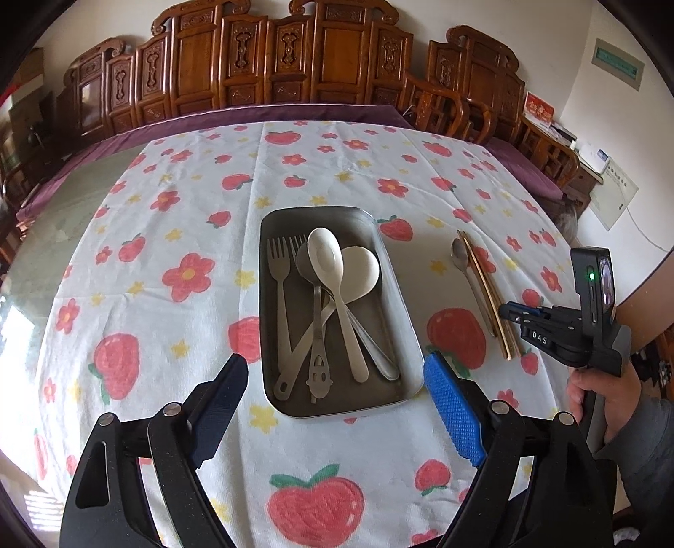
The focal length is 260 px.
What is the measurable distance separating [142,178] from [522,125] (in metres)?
1.853

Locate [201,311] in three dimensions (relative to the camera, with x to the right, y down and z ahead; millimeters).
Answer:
(-143, 26, 248)

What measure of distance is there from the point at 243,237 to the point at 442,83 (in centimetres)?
138.2

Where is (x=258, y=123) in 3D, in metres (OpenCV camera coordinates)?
(-0.198, -0.414, 0.542)

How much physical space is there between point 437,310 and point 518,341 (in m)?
0.124

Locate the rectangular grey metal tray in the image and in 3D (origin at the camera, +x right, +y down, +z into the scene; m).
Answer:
(385,299), at (0.049, 0.012, 0.259)

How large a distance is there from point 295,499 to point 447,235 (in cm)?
38.1

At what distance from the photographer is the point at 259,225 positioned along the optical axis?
0.326 metres

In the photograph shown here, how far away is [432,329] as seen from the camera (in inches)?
10.48

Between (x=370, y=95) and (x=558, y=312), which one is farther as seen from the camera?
(x=370, y=95)

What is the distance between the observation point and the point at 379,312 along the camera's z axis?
271 millimetres

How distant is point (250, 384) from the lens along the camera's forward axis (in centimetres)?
21.4

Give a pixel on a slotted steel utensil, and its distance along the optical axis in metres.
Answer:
[316, 337], 0.225 metres

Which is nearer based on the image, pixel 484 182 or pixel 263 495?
pixel 263 495

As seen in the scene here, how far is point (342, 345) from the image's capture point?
0.245 meters

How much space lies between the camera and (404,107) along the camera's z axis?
1020mm

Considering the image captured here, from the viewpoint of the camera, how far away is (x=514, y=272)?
0.336 meters

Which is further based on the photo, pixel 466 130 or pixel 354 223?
pixel 466 130

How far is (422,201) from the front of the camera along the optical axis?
40.1cm
